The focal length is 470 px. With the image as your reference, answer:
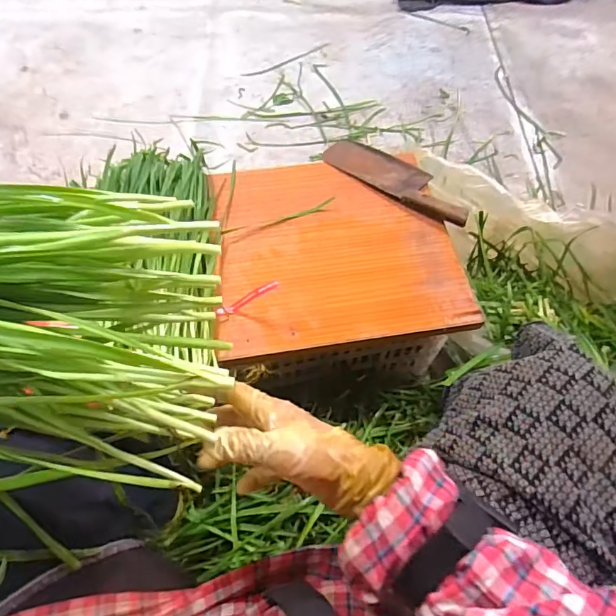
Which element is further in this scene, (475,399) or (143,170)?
(143,170)

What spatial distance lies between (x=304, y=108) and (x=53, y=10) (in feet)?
3.356

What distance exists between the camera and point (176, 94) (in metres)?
1.457

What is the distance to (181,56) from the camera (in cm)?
157.3

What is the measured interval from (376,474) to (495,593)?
0.096 m

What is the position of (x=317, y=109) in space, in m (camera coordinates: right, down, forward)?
(0.030, -0.614, 1.457)

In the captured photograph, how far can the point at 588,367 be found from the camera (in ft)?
1.484

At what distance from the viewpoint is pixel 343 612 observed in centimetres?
33.5

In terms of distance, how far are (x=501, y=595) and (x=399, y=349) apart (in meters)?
0.538

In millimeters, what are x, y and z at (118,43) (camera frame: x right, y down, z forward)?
(-640, -895, 1593)

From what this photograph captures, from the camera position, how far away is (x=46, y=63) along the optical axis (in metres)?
1.515

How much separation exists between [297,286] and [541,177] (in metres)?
0.975

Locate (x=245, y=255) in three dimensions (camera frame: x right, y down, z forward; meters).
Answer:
(-0.097, -0.081, 0.729)

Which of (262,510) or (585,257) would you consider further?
(585,257)

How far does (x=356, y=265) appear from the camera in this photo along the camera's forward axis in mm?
731

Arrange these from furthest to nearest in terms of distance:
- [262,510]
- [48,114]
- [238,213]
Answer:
[48,114] > [238,213] > [262,510]

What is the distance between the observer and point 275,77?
5.034ft

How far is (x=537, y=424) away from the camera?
1.394 feet

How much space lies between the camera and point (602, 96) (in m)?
1.514

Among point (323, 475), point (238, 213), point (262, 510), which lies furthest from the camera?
point (238, 213)

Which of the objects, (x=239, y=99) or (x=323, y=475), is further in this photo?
(x=239, y=99)

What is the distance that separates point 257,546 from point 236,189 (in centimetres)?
56.4

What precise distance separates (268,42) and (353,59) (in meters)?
0.310
